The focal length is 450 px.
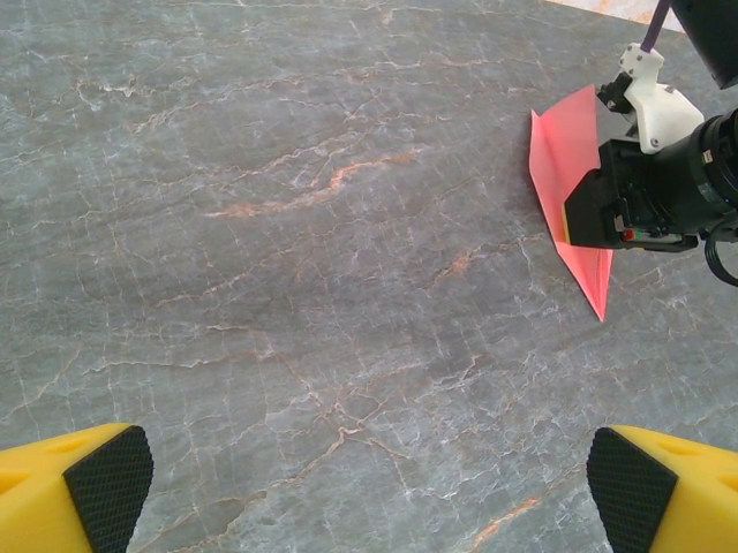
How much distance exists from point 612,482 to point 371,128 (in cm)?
33.4

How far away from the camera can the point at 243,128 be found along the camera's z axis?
1.119 ft

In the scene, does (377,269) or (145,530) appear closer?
(145,530)

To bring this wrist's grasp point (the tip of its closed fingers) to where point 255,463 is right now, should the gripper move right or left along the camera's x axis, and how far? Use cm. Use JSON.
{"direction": "left", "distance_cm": 6.2}

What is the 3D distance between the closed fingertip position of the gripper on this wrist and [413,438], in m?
0.205

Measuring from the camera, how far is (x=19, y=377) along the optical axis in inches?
9.52

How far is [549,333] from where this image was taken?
13.51 inches

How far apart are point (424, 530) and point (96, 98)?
36.1 centimetres

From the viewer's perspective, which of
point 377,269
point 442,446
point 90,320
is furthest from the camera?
point 377,269

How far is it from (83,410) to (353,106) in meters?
0.292

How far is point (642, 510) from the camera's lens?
77mm

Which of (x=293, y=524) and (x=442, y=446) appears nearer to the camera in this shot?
(x=293, y=524)

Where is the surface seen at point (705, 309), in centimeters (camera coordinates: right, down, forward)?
(30.2, 2.8, 39.7)

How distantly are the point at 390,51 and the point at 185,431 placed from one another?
361mm

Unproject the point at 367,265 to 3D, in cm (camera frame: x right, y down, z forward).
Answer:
(0.3, -0.9, 32.4)

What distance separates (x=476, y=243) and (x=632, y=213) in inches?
4.31

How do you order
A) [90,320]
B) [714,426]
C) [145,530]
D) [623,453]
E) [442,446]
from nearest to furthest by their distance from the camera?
[623,453]
[145,530]
[90,320]
[442,446]
[714,426]

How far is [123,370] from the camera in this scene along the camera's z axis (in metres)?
0.256

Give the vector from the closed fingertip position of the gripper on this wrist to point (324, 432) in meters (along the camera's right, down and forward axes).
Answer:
(-0.025, 0.059, 0.179)

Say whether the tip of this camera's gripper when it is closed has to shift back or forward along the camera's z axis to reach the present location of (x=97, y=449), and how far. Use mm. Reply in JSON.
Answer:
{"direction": "back", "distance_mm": 17}

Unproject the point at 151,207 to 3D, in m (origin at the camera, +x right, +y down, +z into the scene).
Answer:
(-0.140, -0.046, 0.298)

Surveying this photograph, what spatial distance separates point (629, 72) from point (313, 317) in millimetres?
280

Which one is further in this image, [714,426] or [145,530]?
[714,426]

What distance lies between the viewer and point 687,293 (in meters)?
0.399

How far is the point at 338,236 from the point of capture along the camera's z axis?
327 millimetres

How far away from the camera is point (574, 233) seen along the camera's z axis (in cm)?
34.5

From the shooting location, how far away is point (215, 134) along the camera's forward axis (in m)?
0.333
